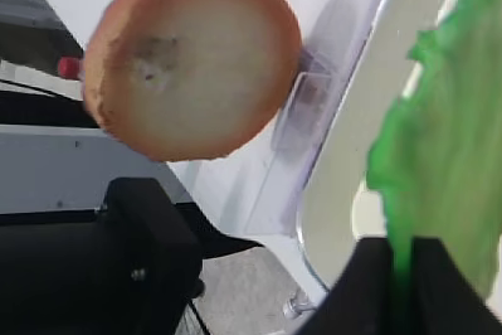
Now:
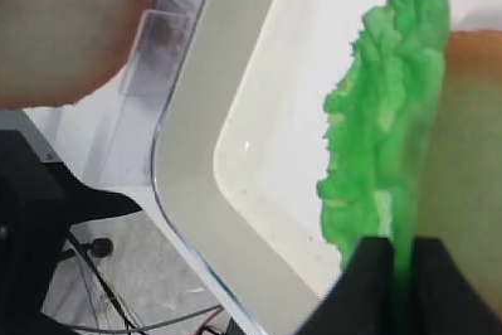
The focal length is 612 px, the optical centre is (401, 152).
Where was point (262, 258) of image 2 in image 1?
hidden
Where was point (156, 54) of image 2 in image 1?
[299, 113]
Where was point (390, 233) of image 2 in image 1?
moved
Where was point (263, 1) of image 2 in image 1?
[407, 64]
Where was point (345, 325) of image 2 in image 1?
on the gripper
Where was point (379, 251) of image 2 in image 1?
on the gripper
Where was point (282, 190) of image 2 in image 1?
hidden
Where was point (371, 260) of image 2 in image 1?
on the gripper
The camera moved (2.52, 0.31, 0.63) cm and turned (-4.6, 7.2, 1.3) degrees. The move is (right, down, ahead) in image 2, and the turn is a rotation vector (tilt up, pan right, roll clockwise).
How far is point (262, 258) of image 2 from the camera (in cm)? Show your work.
Match in image 1: hidden, so can't triangulate
Estimated depth ≈ 25.6 cm
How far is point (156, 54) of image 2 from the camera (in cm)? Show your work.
Match in image 1: (299, 113)
Lens distortion: small
Corrected for the turn = (299, 113) rotated by (4.6, -7.2, -1.3) degrees = (215, 65)
Shift in x = 215 - 156 = 59 px
Pixels from centre = 215 - 401 = -186 px
Depth = (focal length * move right - pixels from centre * move ahead) / shift = (612 * 2.52 - (-186) * 0.63) / 59 = (1542.24 - (-117.18)) / 59 = 1659.42 / 59 = 28.1 cm
